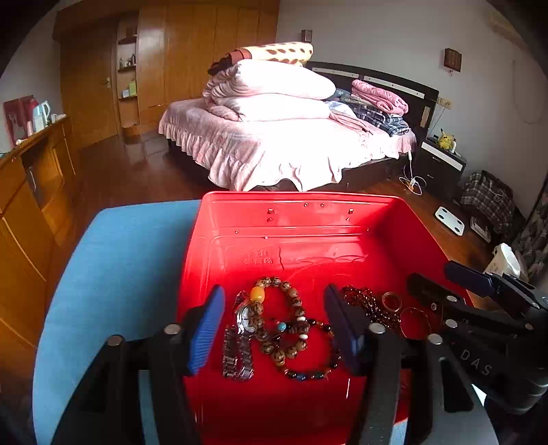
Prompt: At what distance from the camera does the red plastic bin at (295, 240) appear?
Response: about 26.4 centimetres

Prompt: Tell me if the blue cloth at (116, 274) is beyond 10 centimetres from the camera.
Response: yes

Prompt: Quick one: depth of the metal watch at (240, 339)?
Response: about 15.4 centimetres

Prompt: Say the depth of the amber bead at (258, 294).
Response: about 17.5 centimetres

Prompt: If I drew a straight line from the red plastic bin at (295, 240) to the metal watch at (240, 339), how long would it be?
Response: about 14.5 centimetres

